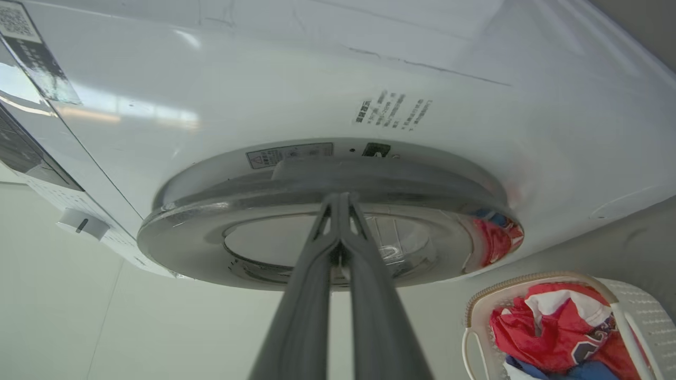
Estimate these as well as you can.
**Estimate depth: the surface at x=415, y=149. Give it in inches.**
8.6

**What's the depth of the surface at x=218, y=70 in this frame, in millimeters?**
151

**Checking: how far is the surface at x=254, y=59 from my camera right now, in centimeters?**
14.7

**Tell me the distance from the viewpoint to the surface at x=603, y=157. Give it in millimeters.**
253

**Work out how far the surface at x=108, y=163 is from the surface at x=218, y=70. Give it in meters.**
0.153

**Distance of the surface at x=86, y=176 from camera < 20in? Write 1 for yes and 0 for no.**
1

